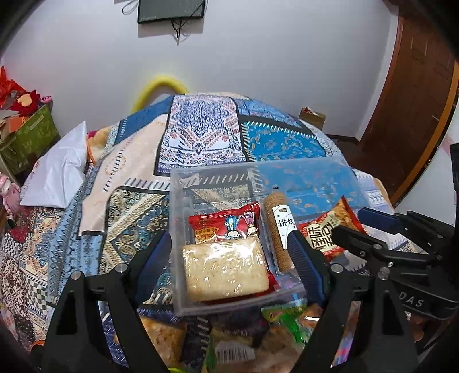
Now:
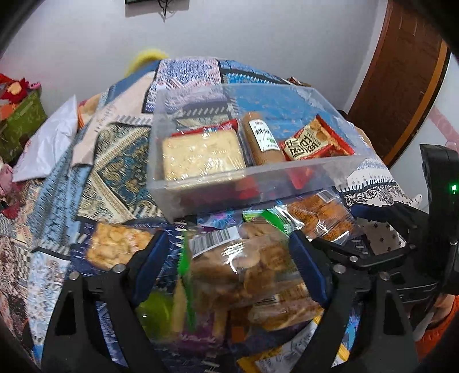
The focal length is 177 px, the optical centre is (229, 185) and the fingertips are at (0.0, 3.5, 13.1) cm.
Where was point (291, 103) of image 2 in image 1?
[314, 165]
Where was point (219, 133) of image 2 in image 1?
[241, 238]
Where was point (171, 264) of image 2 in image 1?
[194, 348]
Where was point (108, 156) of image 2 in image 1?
[120, 225]
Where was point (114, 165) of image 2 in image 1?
[128, 237]
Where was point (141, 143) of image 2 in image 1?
[155, 214]
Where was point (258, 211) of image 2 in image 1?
[275, 307]
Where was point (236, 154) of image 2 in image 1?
[259, 267]
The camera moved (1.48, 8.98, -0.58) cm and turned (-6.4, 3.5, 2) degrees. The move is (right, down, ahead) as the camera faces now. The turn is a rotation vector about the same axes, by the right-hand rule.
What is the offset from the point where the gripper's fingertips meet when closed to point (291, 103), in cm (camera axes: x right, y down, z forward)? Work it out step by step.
Match in image 1: (314, 165)
Lens distortion: too large to triangulate
Depth ≈ 26.7 cm
Right of the camera ≈ 10.6 cm
Down from the camera ≈ -14.2 cm
Offset = (right, down, depth) - fingertips = (10.6, -14.2, 26.7) - (0.0, 3.5, 13.1) = (10.6, -17.7, 13.6) cm
Between the fingers? no
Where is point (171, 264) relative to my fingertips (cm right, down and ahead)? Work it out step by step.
Match in image 1: (194, 348)
Lens distortion: too large to triangulate
Depth ≈ 15.1 cm
Right of the camera ≈ -5.6 cm
Down from the camera ≈ 7.6 cm
Offset = (right, down, depth) - fingertips = (-5.6, 7.6, 15.1) - (0.0, 3.5, 13.1) = (-5.6, 4.1, 2.0) cm
Between the fingers? no
